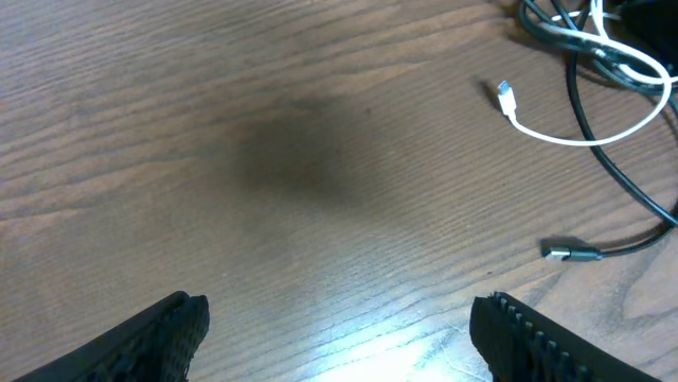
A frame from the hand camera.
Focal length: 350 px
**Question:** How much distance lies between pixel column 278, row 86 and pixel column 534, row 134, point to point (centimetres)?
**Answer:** 19.5 centimetres

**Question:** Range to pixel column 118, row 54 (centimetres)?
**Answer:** 25.9 centimetres

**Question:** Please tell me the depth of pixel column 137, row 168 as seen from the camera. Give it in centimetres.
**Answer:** 24.6 centimetres

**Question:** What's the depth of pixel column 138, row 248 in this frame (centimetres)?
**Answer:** 23.7 centimetres

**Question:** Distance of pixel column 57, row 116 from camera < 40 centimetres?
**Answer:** yes

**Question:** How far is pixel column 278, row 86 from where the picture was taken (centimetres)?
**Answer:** 25.8 centimetres

